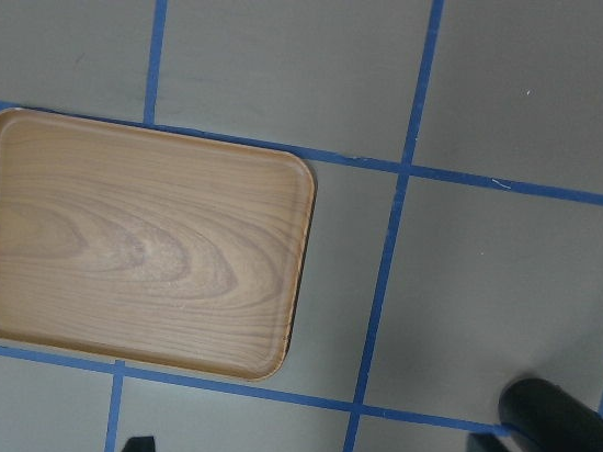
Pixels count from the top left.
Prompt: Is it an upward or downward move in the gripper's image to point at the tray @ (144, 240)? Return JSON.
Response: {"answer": "up"}

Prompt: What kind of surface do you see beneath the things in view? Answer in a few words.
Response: Grey surface with a grid of blue lines

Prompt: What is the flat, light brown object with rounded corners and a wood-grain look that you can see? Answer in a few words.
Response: A wooden-looking tray

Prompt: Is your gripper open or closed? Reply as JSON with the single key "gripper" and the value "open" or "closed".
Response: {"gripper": "open"}

